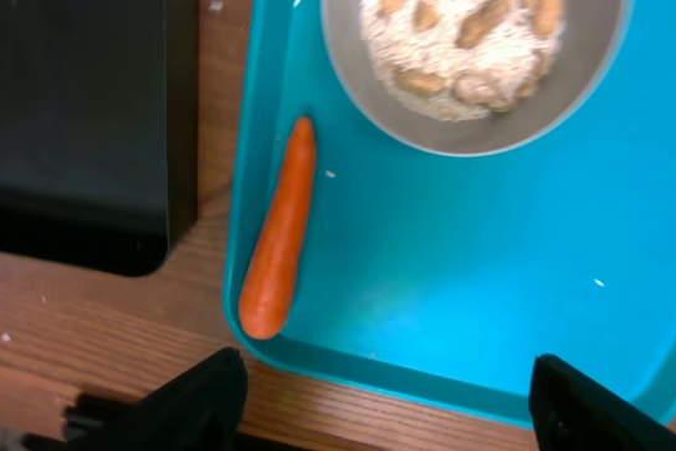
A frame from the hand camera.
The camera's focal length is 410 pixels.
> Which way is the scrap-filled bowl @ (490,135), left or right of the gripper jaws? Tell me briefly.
Right, judging by the image.
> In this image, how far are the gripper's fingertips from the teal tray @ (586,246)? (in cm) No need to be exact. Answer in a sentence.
Distance is 19 centimetres.
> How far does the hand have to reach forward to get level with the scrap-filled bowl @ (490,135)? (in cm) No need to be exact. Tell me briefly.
12 centimetres more.
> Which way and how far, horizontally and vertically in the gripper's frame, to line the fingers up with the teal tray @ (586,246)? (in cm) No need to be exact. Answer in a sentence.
Go 12 centimetres right and 4 centimetres down.
